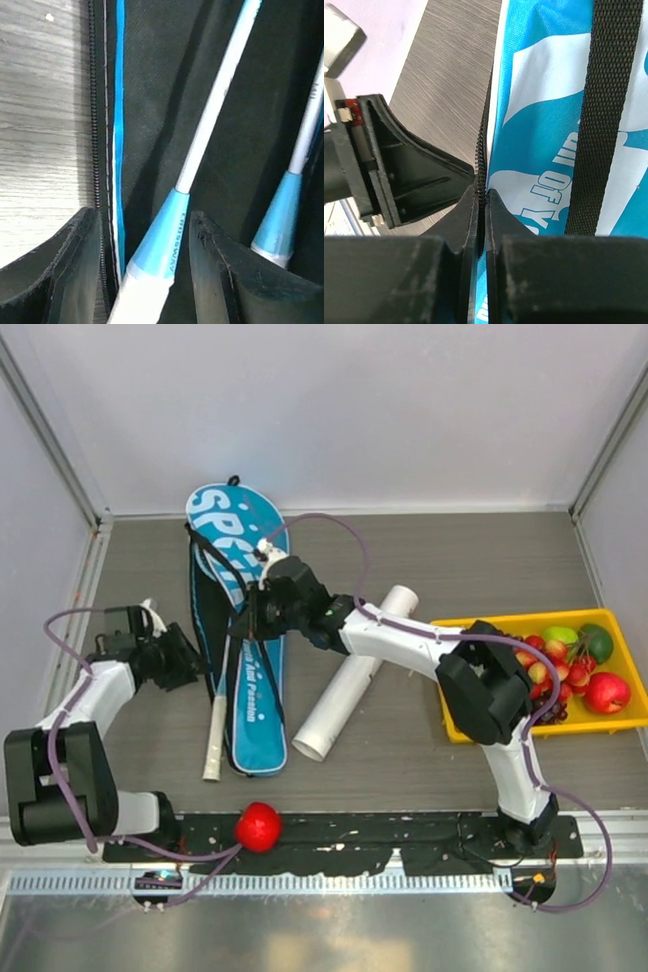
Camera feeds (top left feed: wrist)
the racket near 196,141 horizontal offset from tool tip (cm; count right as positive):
+2.5
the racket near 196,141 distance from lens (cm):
18.4
